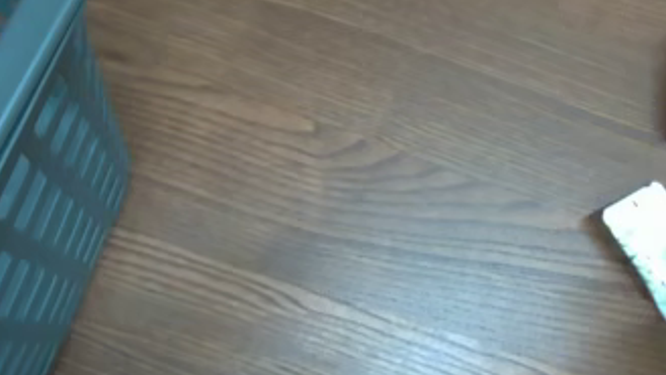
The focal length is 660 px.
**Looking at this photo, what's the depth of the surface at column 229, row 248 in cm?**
48.3

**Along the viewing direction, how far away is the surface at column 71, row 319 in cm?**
46.7

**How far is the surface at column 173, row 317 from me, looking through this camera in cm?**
47.0

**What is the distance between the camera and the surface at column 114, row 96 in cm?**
50.9

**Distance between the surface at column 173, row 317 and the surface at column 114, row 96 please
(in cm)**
16.8

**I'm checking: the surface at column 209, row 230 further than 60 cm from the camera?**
No.

